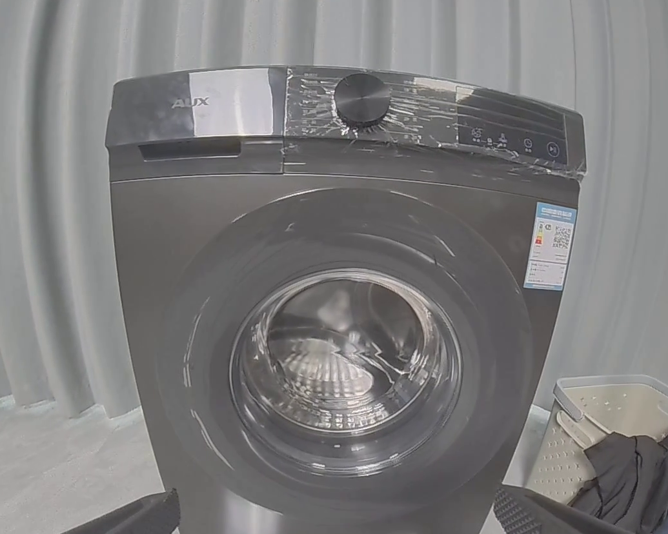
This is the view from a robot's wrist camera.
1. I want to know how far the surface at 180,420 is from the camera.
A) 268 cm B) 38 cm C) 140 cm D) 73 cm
B
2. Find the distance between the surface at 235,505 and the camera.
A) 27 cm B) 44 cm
B
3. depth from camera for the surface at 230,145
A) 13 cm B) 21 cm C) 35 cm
C
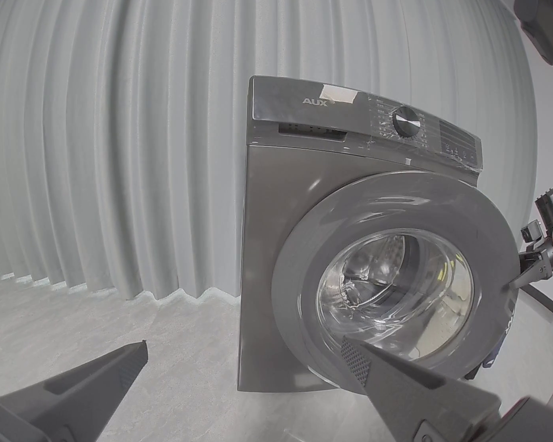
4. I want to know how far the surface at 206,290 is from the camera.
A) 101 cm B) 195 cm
A
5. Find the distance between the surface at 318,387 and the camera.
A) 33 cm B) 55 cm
B
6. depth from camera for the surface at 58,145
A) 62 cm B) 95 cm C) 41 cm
A
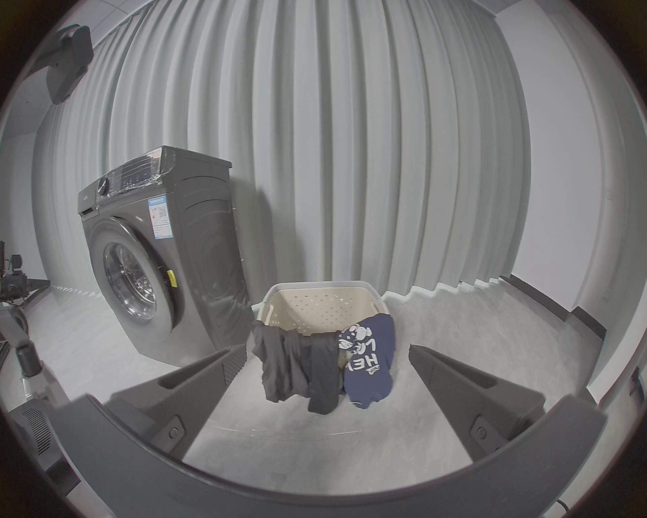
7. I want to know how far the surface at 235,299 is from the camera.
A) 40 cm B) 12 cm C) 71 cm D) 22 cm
C
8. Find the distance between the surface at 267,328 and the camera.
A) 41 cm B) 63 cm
A
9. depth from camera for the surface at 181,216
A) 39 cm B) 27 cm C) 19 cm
A
